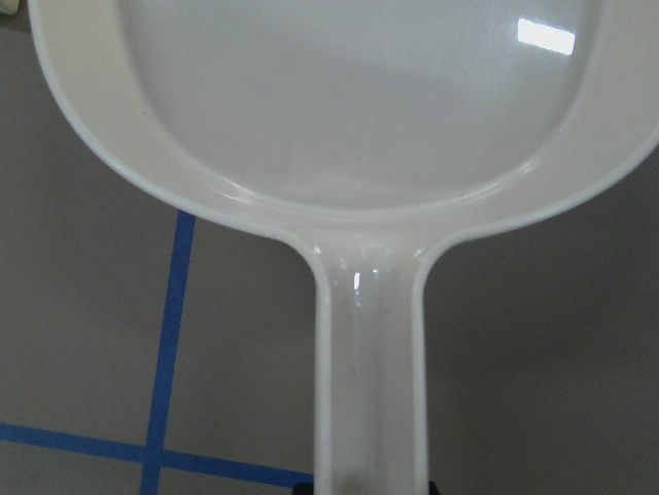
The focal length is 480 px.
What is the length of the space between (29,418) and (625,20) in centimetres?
35.5

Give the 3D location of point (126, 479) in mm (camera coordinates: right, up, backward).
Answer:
(-117, -131, -274)

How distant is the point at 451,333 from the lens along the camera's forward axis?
268 millimetres

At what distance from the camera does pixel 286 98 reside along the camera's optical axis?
0.196 meters

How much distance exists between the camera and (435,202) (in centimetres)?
19.6

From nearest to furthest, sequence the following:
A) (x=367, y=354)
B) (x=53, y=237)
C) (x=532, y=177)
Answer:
(x=367, y=354)
(x=532, y=177)
(x=53, y=237)

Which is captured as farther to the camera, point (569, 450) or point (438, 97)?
point (569, 450)

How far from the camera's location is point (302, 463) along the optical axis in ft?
0.896

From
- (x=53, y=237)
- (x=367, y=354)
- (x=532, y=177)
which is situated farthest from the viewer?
(x=53, y=237)

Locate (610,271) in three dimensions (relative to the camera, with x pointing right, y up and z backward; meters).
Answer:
(0.157, -0.012, -0.268)

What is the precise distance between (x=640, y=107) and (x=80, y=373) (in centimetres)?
29.7

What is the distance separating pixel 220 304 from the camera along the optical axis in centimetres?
26.7

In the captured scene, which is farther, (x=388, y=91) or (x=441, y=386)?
(x=441, y=386)

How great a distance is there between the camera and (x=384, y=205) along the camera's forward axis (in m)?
0.194

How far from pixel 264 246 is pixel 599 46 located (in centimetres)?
18.2

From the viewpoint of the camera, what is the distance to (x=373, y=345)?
5.90 inches

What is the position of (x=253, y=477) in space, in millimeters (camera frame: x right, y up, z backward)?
(-43, -130, -273)

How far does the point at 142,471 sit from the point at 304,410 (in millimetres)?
99

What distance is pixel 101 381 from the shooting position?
270mm

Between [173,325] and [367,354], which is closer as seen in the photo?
[367,354]

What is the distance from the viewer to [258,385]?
270 mm

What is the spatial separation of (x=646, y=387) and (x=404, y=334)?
0.680 ft

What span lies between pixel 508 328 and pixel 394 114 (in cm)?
14.2
